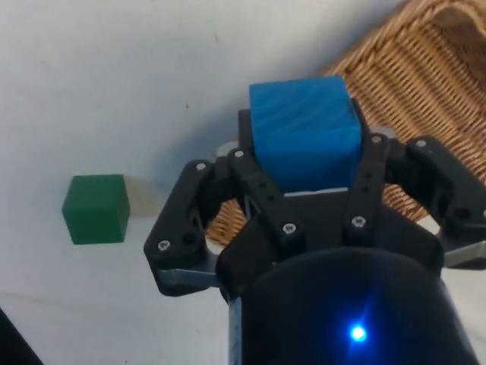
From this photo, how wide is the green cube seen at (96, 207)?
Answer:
70mm
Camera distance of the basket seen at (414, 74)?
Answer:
401mm
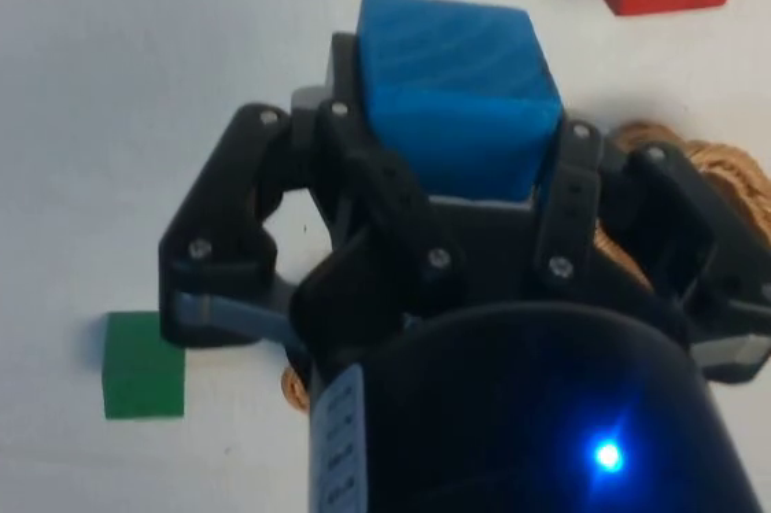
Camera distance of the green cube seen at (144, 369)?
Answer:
510mm
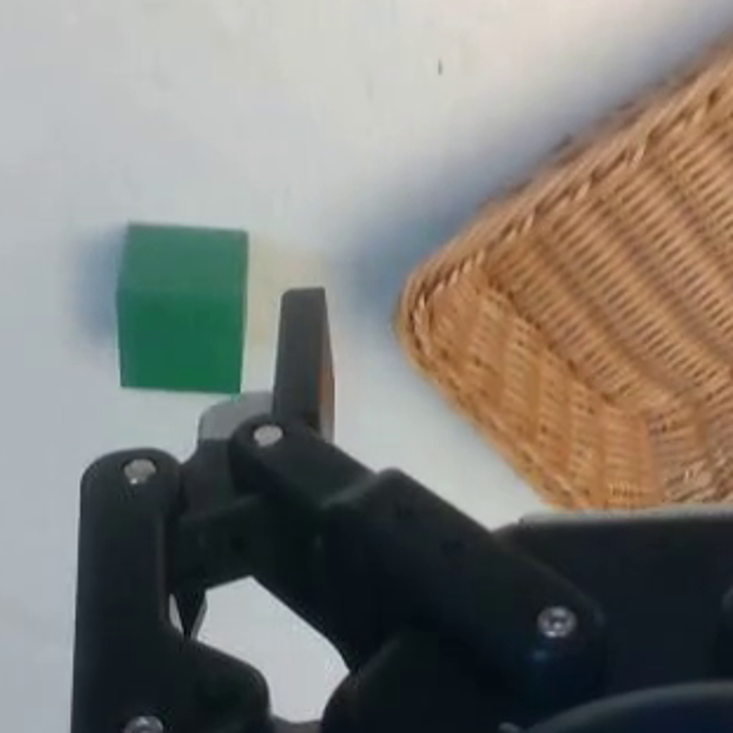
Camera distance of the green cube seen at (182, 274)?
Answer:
568mm
